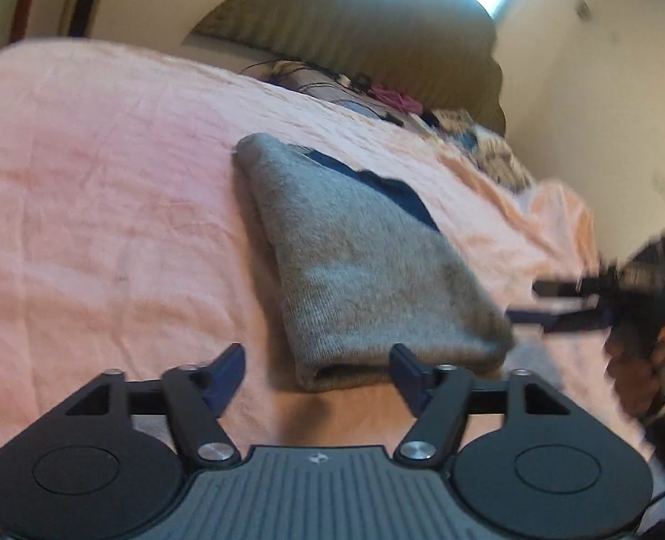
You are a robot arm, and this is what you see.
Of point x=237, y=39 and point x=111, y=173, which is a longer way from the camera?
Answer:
point x=237, y=39
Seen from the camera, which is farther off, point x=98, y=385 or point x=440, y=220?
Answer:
point x=440, y=220
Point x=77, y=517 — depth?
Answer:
3.3 cm
